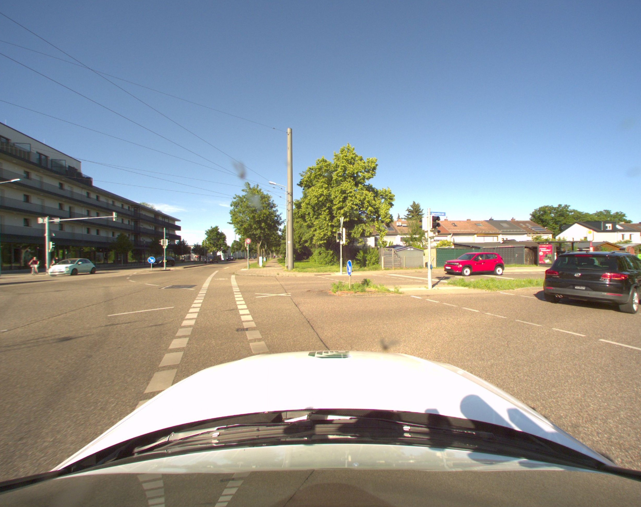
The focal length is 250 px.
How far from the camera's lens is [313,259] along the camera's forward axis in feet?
133

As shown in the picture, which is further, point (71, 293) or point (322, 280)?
point (322, 280)

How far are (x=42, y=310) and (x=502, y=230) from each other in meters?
58.5

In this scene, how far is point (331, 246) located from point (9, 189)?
37323mm

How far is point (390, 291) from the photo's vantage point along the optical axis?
9432 mm

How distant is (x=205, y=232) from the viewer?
225ft

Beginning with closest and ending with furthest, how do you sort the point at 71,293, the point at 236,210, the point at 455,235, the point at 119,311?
the point at 119,311 → the point at 71,293 → the point at 236,210 → the point at 455,235

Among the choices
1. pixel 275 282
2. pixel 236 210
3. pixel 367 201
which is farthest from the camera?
pixel 236 210

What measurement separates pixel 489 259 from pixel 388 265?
7.29 meters

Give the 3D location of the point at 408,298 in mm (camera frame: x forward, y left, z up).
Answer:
(8509, -2994, -1517)

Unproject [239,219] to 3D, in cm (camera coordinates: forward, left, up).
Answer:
(3632, 1162, 487)

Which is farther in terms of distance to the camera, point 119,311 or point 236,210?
point 236,210

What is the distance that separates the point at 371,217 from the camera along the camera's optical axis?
2207cm

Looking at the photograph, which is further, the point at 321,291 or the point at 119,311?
the point at 321,291

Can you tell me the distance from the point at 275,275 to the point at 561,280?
15498mm

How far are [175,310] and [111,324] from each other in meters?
1.53

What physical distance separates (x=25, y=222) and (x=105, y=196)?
15402 mm

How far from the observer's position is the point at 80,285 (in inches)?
485

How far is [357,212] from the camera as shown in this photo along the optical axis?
20.6 m

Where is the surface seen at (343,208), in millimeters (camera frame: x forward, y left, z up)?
(23333, -2127, 4118)

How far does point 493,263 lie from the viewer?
55.3 feet

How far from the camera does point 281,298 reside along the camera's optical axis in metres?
8.94

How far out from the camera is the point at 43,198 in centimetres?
3387
